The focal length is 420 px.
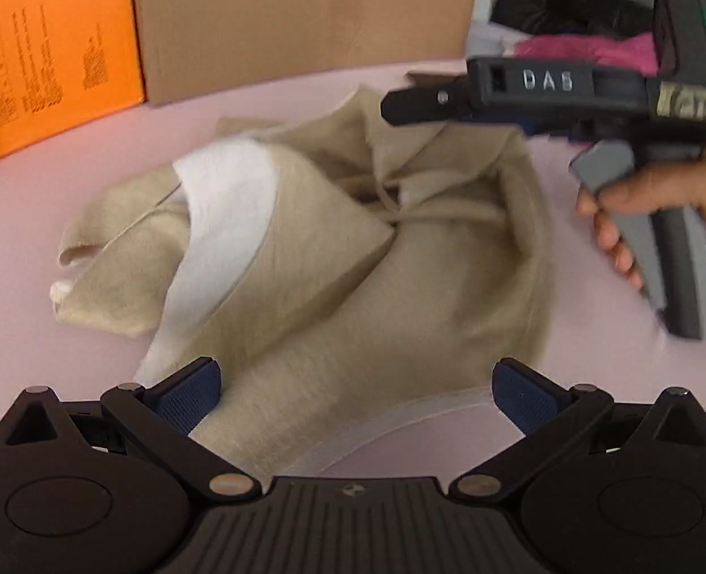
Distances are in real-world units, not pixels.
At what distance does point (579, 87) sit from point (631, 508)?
0.473 ft

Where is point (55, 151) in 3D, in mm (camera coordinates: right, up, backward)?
(-243, 106, -270)

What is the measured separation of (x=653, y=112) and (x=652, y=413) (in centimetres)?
12.2

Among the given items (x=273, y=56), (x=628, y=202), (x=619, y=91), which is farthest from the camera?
(x=273, y=56)

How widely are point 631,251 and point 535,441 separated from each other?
0.167 meters

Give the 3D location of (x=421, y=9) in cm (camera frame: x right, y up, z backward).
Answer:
(8.2, 33.0, -42.4)

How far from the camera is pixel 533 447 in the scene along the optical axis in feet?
0.238

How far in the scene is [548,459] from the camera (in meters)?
0.068

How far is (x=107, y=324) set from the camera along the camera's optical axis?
156 mm

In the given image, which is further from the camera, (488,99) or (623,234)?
(623,234)

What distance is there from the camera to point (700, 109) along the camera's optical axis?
117mm

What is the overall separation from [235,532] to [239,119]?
12.49 inches

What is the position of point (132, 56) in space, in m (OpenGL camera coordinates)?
(-0.211, 0.216, -0.319)

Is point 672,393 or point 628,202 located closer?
point 672,393

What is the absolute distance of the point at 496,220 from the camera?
219 mm

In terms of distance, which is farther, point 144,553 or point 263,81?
point 263,81

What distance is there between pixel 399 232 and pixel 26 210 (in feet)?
0.778

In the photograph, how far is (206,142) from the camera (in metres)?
0.288

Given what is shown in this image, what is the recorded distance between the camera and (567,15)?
4.638 ft

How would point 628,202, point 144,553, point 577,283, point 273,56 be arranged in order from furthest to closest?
point 273,56, point 577,283, point 628,202, point 144,553

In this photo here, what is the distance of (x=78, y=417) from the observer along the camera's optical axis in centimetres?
7.8

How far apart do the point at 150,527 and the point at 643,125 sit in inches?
8.19

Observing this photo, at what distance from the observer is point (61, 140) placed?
0.935ft
